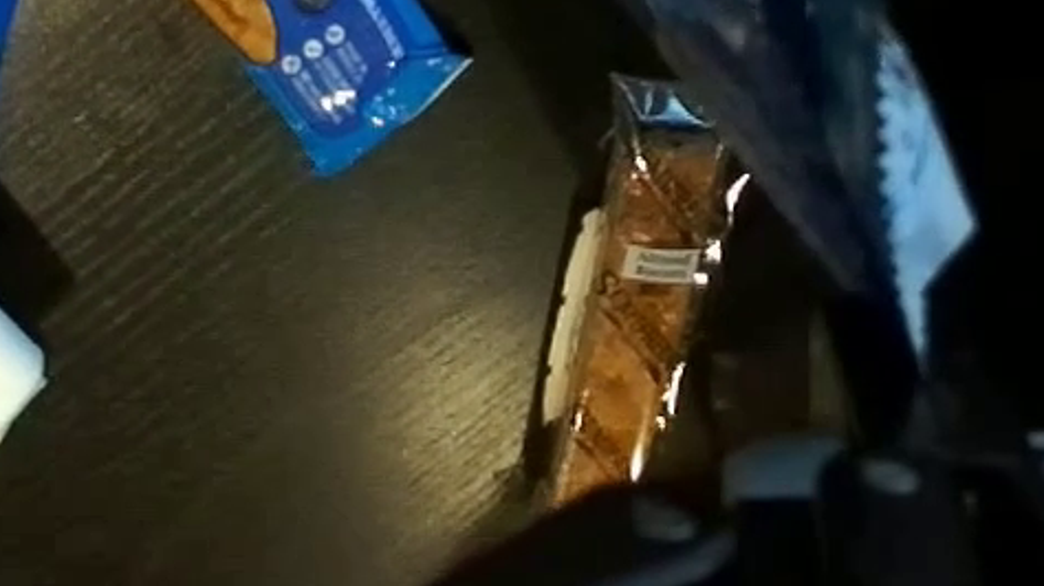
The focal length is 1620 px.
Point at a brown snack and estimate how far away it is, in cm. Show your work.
Position in the image: (670, 166)
Edges: (587, 288), (696, 308)
Apparent size = √((696 - 587)² + (308 - 288)²) = 111 px
Real size ≈ 3.0 cm
Distance from the camera = focal length · real size / apparent size = 1620 · 3.0 / 111 = 43.8 cm
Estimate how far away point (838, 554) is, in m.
0.116
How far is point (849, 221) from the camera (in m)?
0.155
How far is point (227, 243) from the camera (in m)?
0.423
